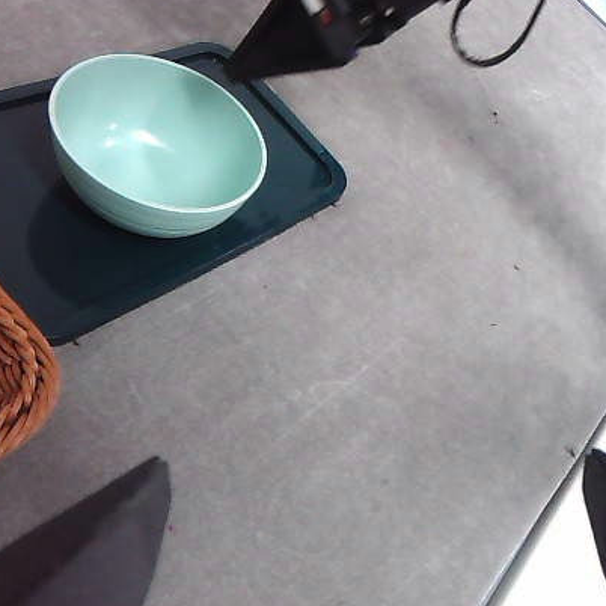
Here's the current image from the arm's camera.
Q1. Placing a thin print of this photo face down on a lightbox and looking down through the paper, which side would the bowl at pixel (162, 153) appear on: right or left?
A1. right

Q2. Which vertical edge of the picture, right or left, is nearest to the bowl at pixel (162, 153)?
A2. left

